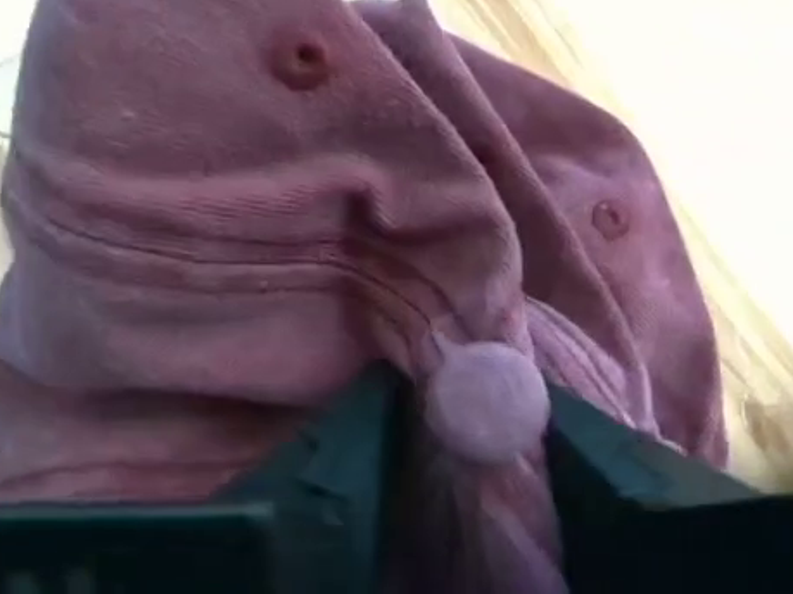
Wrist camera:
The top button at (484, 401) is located 3.3 cm from the end effector's fingertips.
